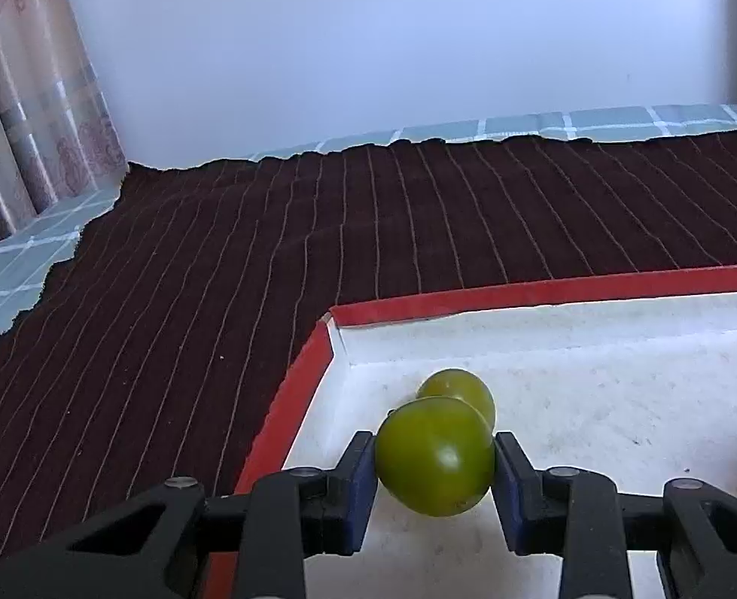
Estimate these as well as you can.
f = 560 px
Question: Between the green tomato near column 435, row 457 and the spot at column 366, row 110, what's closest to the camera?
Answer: green tomato near column 435, row 457

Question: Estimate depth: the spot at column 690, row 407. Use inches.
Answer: 7.7

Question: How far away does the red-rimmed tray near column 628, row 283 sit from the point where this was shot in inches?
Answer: 8.9

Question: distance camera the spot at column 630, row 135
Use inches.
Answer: 17.9

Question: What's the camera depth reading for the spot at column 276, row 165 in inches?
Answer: 22.5

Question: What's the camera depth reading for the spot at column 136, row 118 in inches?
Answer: 40.0

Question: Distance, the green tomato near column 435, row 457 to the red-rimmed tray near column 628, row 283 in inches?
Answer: 5.6

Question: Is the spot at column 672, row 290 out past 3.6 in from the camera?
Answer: Yes

